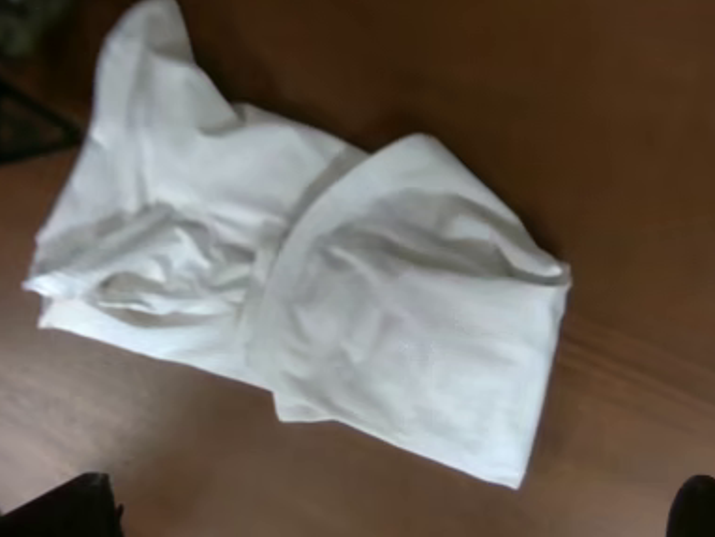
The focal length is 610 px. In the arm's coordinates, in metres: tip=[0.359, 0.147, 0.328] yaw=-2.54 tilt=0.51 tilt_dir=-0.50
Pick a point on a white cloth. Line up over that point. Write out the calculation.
White cloth: at (289, 262)
Spot straight below the gripper: (510, 352)
Error right in the picture ≈ -0.156 m
Error up in the picture ≈ 0.057 m
Picture right, in the arm's axes = (cos(yaw), sin(yaw)) = (cos(-2.54), sin(-2.54)) = (-0.824, -0.566)
Picture up, in the arm's axes = (-sin(yaw), cos(yaw)) = (0.566, -0.824)
Move = error right × picture right + error up × picture up = -0.156 × (-0.824, -0.566) + 0.057 × (0.566, -0.824) = (0.161, 0.041) m
New position = tip + move = (0.359, 0.147) + (0.161, 0.041) = (0.520, 0.188) m
Length of the move = √(0.161² + 0.041²) = 0.166 m
Lined up before moving (within 0.02 m)? 0.166 ≥ 0.02, so no
